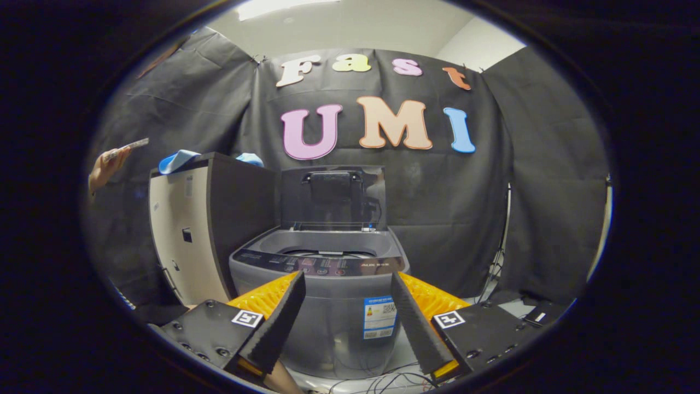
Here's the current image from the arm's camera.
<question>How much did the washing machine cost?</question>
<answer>The photo can't tell me what the washing machine cost.</answer>
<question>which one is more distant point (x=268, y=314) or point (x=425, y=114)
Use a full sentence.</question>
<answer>Depth comparison of point (x=268, y=314) and point (x=425, y=114): the farther is point (x=425, y=114).</answer>
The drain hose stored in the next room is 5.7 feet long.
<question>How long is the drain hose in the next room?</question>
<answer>The drain hose in the next room is 5.7 feet long.</answer>
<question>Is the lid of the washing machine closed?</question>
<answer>No, it's open.</answer>
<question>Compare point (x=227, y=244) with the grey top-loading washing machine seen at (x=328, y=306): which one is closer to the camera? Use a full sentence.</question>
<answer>Of the two, point (x=227, y=244) and the grey top-loading washing machine seen at (x=328, y=306), the one nearest the camera is the grey top-loading washing machine seen at (x=328, y=306).</answer>
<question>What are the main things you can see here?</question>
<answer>Washing machine, cabinet, colourful letters, black curtains, gripper jaws, a hand</answer>
